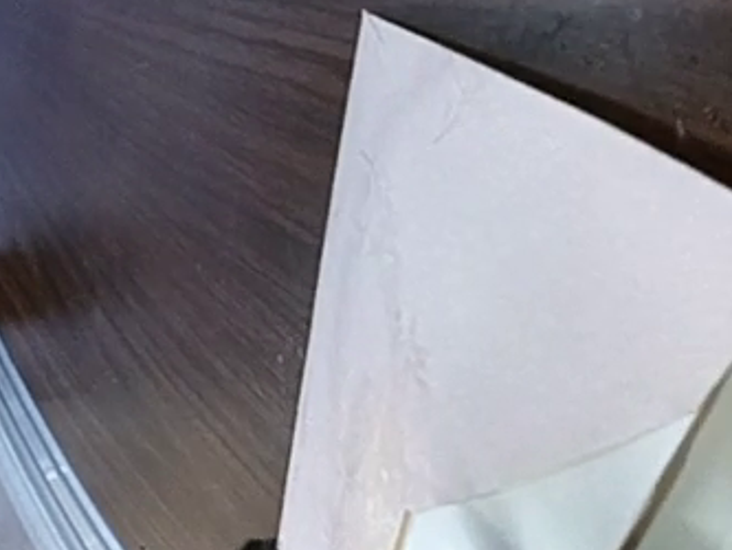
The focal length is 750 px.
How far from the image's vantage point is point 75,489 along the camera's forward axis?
13.94 inches

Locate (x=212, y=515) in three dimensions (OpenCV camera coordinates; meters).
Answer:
(-0.051, 0.080, 0.235)

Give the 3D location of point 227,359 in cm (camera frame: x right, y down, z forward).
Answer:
(-3.9, 2.4, 20.9)

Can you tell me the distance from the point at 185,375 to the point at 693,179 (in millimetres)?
174

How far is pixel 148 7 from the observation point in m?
0.218

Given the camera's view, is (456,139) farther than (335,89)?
No

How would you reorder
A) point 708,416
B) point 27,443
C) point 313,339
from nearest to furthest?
point 708,416 < point 313,339 < point 27,443

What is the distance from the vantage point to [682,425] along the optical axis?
0.093 m

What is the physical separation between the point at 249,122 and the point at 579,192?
0.099m

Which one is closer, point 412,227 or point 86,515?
point 412,227

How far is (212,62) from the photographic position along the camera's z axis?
0.193 m

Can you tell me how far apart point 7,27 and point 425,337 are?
1.048ft

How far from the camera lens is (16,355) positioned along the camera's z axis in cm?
40.2

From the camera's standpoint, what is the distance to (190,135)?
0.206m

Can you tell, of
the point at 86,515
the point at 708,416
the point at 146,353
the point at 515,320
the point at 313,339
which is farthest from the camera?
the point at 86,515

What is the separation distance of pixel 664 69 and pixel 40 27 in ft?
0.945

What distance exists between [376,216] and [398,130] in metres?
0.018

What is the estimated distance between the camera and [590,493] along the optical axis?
0.100 m

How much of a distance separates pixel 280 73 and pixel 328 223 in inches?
1.49

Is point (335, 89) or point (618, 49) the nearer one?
point (618, 49)

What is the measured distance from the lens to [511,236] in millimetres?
119

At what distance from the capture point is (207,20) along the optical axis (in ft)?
0.629

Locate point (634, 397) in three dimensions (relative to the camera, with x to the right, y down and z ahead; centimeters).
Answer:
(3.7, 1.8, 9.9)
